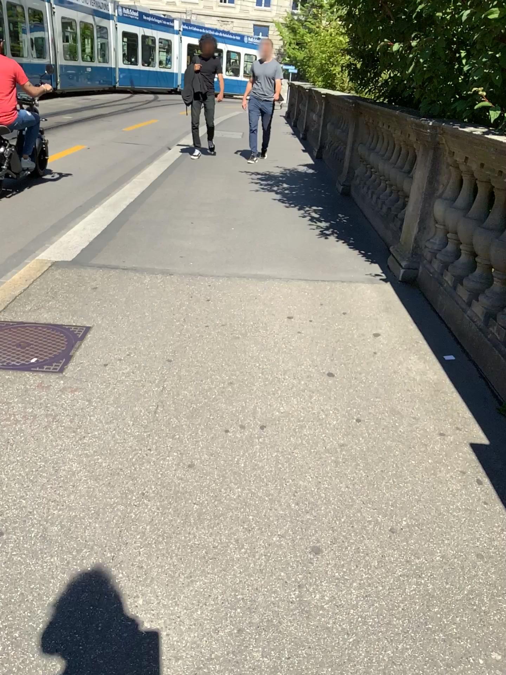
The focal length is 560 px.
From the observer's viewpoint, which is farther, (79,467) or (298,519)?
(79,467)

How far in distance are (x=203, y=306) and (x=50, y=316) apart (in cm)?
86

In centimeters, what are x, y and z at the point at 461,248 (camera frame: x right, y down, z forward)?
(125, -53, 339)

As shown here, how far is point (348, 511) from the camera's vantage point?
185 centimetres

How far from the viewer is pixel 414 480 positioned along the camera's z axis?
6.63 ft

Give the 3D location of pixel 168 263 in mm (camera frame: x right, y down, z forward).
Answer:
(-603, -507, 3965)

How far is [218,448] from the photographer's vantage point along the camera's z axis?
2.12 metres

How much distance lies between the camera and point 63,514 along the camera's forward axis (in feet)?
5.79

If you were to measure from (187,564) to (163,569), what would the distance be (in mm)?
68

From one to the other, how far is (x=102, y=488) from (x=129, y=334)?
3.89 ft

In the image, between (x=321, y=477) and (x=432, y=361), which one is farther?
(x=432, y=361)

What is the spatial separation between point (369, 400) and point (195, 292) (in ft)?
4.82

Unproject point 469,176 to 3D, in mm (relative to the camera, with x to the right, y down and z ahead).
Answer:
(1252, -925, 3270)

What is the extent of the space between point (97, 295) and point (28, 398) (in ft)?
3.85

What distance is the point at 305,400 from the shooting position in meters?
2.47

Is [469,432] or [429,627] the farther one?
[469,432]

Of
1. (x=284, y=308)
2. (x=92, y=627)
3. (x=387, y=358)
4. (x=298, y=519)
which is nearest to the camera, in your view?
(x=92, y=627)

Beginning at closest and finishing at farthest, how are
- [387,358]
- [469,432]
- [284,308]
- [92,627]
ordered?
[92,627] → [469,432] → [387,358] → [284,308]

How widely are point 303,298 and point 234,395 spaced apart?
1.28 metres

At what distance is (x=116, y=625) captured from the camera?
1.43 meters

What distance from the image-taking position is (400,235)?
13.9ft

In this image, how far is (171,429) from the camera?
2205 mm

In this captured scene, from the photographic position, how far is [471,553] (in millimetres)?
1713
